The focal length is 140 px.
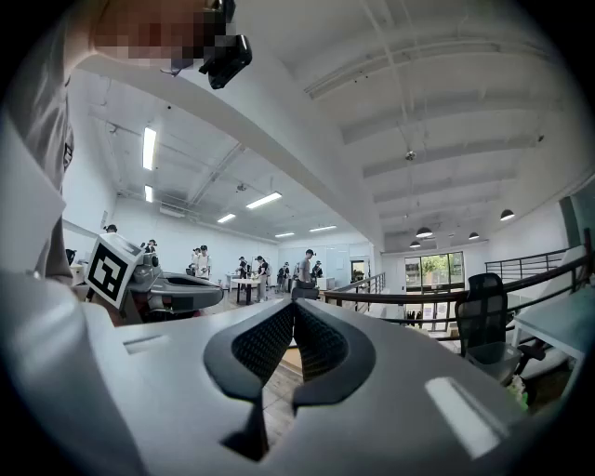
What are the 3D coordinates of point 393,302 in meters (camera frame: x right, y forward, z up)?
(0.899, 1.062, -0.631)

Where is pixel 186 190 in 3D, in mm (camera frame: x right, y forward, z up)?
(-3824, 4071, 1535)

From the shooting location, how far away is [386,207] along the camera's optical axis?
5036 mm

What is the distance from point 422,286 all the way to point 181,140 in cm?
1096.5

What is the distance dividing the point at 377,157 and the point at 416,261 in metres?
6.633

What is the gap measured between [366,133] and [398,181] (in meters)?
2.318

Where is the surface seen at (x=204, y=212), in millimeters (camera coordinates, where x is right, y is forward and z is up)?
(-4060, 5549, 955)

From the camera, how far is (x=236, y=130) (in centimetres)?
85.5

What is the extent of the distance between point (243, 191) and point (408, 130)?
16.116 feet

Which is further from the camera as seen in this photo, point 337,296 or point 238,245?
point 238,245

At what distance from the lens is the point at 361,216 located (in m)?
2.929

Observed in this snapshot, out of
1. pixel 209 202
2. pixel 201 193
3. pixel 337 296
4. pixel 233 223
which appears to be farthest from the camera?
pixel 233 223

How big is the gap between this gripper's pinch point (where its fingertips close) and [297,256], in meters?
6.935

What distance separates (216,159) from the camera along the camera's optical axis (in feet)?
9.087

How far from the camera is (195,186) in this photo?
3.885 meters

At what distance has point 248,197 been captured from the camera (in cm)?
504.3

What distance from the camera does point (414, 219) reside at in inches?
220.53

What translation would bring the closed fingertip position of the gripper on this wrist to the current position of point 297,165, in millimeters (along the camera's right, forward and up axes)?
(18, 1133, 691)

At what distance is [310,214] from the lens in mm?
6447

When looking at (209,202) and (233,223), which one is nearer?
(209,202)

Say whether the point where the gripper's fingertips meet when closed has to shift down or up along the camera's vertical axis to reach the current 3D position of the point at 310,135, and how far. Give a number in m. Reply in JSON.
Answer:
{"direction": "up", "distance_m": 1.203}

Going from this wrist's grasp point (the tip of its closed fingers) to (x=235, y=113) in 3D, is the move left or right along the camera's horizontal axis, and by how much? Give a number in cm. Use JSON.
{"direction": "left", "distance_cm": 39.2}

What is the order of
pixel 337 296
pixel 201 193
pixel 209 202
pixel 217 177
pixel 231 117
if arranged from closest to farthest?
pixel 231 117 → pixel 337 296 → pixel 217 177 → pixel 201 193 → pixel 209 202

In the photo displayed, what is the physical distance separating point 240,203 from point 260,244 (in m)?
2.807

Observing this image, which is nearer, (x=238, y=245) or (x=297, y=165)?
(x=297, y=165)

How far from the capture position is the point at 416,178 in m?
3.213

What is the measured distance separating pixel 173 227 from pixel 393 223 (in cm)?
1018.9
